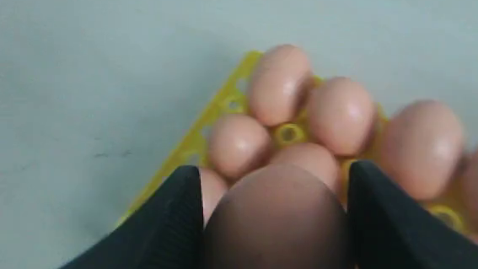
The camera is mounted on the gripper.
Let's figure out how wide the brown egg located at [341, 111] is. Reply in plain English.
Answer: About 0.041 meters.
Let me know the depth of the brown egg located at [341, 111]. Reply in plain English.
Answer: It's 0.233 meters away.
